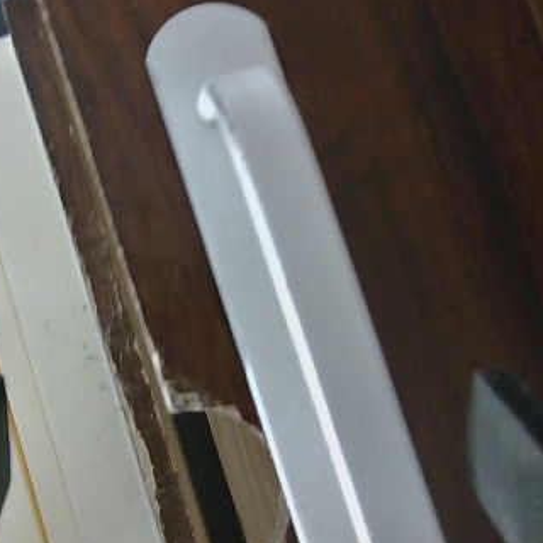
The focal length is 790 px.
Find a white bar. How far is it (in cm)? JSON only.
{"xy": [358, 498], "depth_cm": 13.9}
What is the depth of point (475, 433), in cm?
14.1
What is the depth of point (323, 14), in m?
0.209
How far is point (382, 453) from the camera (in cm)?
14.1
